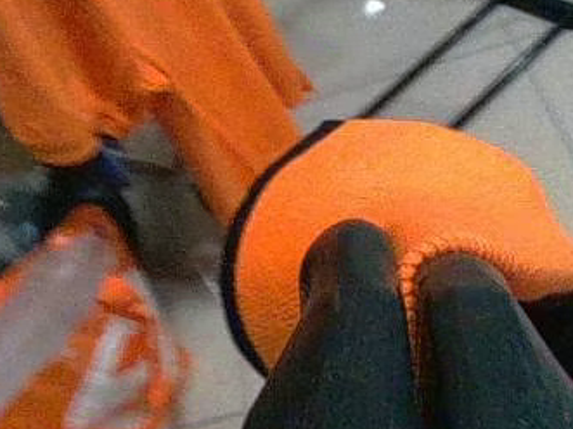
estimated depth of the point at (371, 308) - 7.3 centimetres
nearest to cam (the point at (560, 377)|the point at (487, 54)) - The point at (560, 377)
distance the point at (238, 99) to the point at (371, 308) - 71.6 centimetres
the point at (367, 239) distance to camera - 9.0 centimetres
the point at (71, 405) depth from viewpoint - 73.9 centimetres
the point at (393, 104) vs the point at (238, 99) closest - The point at (238, 99)
